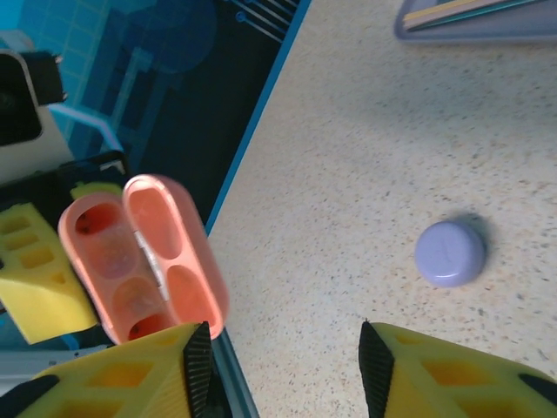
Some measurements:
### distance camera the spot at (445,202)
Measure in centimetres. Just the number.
27.6

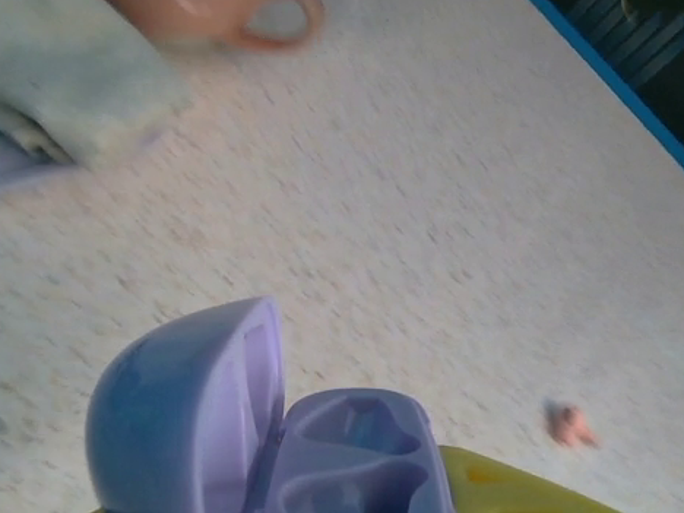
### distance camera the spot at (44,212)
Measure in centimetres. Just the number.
25.4

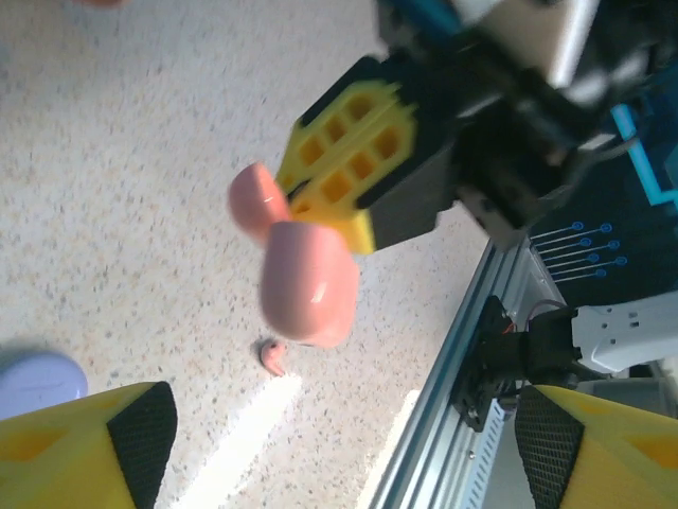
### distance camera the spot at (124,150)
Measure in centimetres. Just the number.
30.7

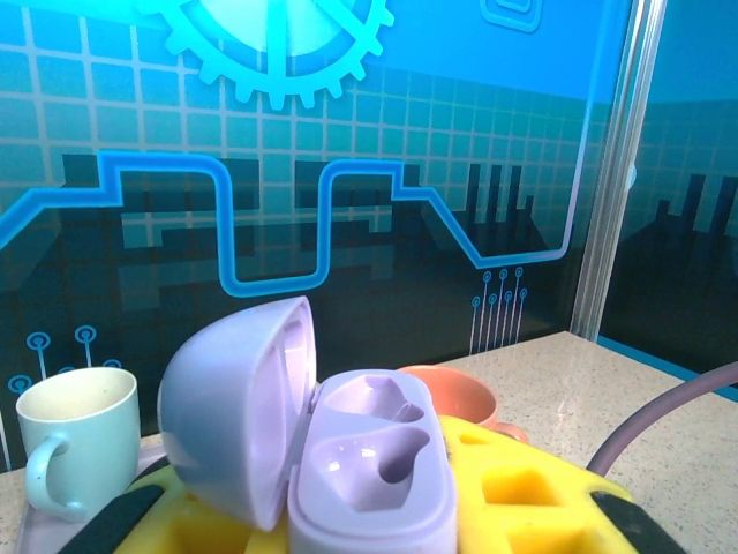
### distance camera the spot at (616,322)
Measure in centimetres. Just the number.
81.9

